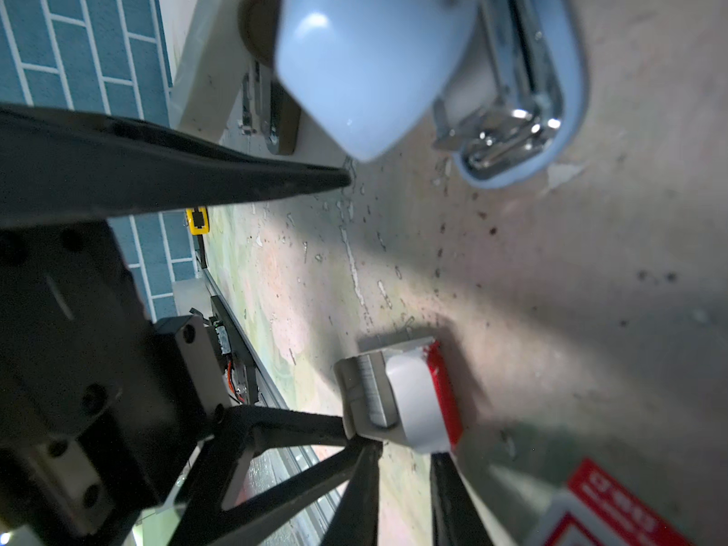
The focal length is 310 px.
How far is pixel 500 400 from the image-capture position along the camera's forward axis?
0.075 m

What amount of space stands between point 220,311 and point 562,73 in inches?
18.21

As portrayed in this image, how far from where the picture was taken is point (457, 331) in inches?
3.34

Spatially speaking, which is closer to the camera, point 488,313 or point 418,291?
point 488,313

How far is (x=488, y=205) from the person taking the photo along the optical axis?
71 mm

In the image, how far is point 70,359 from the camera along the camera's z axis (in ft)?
0.296

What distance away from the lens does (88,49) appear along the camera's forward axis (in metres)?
0.520

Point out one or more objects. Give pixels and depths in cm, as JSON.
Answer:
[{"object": "red-and-white cardboard sleeve", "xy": [617, 510], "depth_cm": 4.8}]

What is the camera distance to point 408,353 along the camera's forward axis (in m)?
0.093

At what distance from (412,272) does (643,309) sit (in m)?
0.060

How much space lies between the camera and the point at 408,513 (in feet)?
0.405

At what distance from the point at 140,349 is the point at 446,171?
111 mm

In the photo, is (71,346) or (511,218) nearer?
(511,218)

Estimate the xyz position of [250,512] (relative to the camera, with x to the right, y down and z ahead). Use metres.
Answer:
(-0.037, 0.074, 0.103)

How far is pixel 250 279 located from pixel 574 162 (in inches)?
11.03

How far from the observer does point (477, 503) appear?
0.088m

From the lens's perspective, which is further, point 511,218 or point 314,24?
point 511,218

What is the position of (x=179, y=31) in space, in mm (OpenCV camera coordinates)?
(-210, -261, 396)
